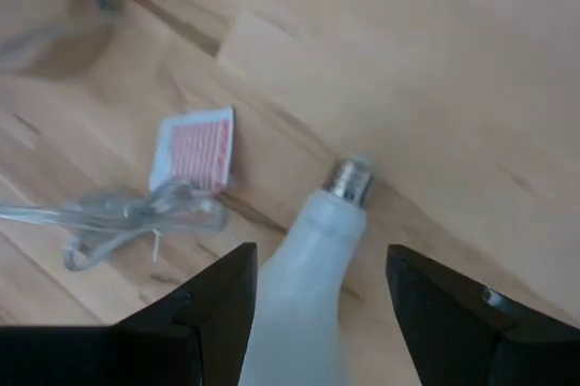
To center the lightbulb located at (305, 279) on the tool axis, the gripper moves 0.4 cm to the left and 3.2 cm down.
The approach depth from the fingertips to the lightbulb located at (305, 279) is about 3.3 cm.
